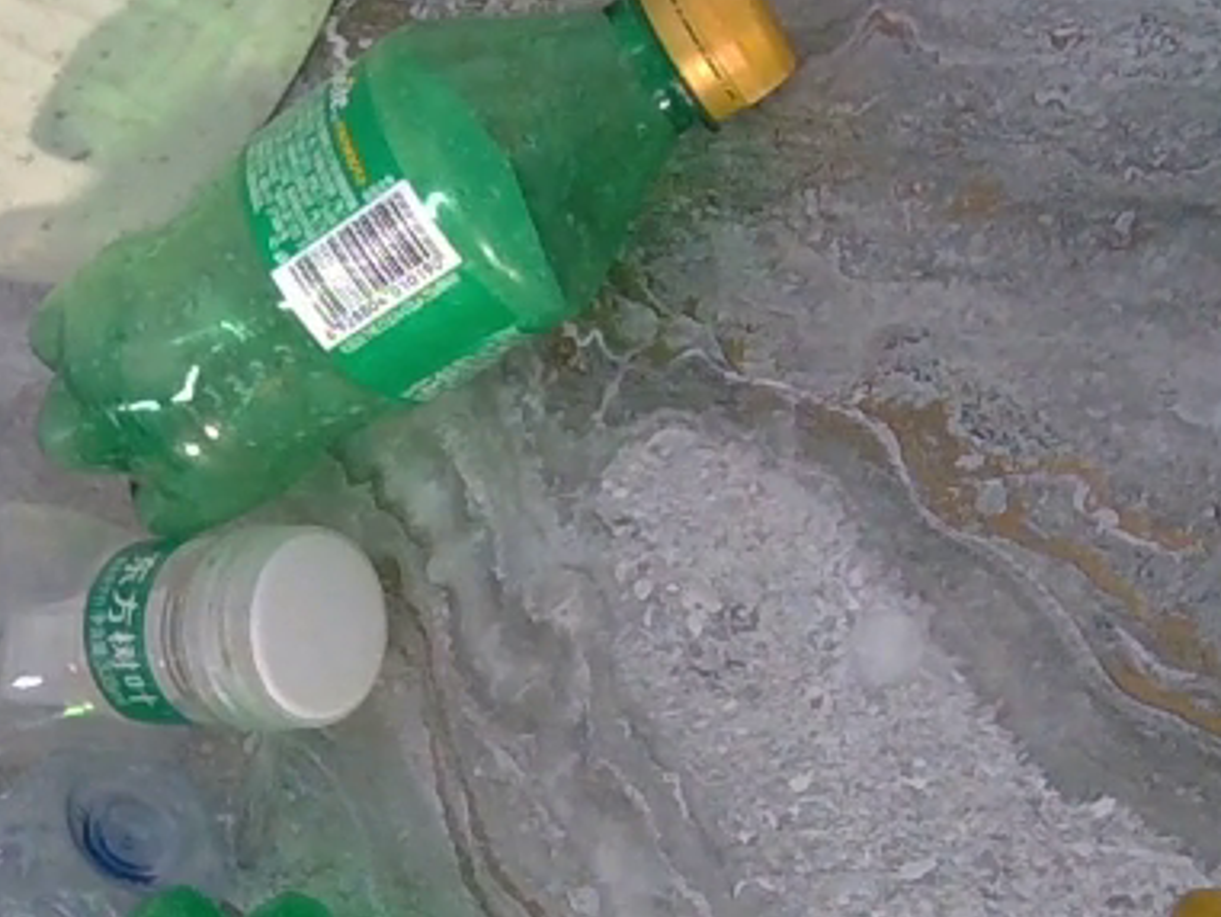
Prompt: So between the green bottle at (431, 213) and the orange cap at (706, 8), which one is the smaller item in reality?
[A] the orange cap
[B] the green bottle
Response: [A] the orange cap

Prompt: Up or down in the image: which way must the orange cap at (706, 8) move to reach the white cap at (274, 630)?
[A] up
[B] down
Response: [B] down

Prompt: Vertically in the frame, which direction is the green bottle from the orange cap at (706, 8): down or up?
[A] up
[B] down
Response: [B] down

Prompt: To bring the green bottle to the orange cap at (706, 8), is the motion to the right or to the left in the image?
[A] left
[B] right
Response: [B] right

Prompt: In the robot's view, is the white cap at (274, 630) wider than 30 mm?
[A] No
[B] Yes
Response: [B] Yes

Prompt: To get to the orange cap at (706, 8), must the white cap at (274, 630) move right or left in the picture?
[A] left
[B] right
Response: [B] right

